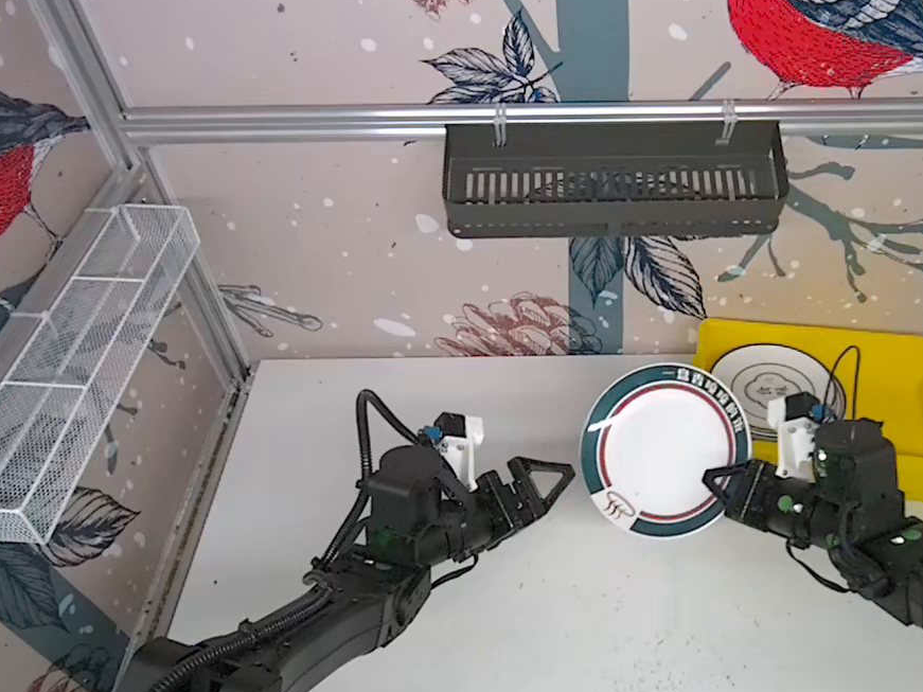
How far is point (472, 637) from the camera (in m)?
0.940
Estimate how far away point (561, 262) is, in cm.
117.4
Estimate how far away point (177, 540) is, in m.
1.093
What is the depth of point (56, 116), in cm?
88.0
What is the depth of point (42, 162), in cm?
85.9
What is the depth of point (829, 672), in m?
0.916
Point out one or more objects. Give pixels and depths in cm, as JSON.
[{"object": "white wire mesh shelf", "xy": [9, 478], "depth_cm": 71.2}, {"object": "black hanging wire basket", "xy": [528, 182], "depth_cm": 110.4}]
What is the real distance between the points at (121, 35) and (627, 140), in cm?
61.2
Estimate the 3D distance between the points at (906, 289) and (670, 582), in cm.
61.1
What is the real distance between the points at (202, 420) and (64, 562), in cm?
37.5
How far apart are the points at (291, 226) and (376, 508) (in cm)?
59.4
